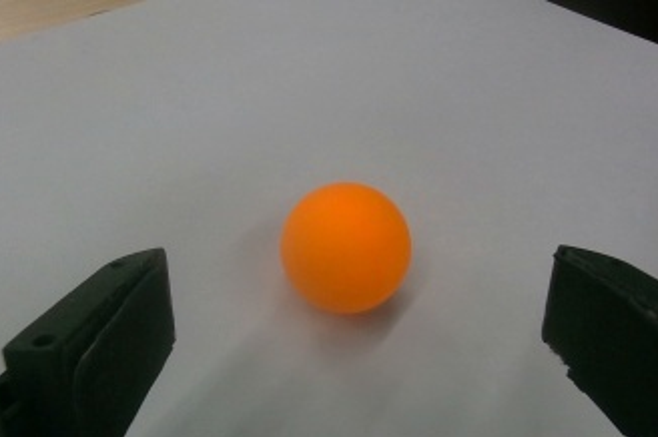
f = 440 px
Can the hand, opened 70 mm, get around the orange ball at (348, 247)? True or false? true
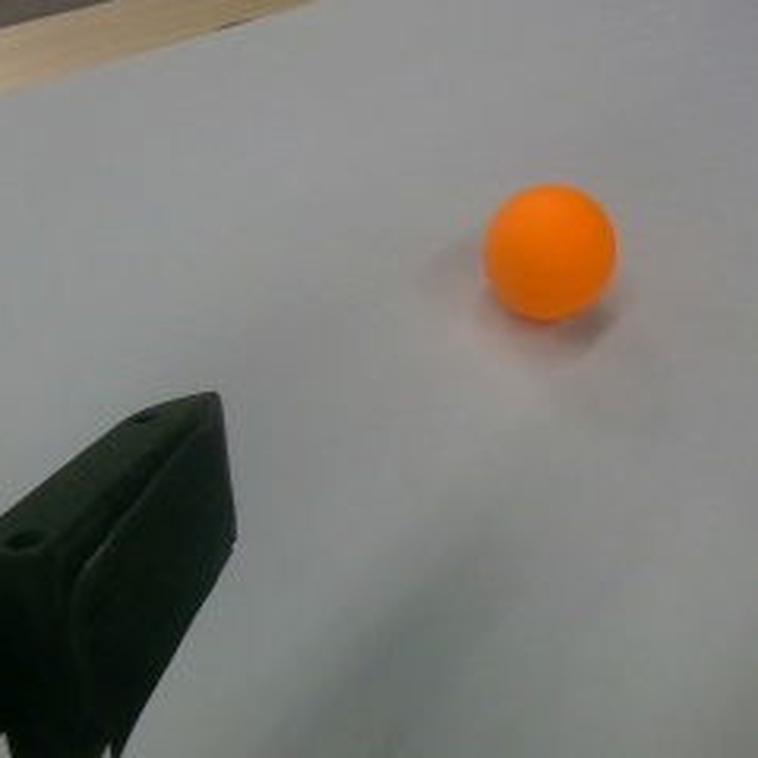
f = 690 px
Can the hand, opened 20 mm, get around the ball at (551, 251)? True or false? false
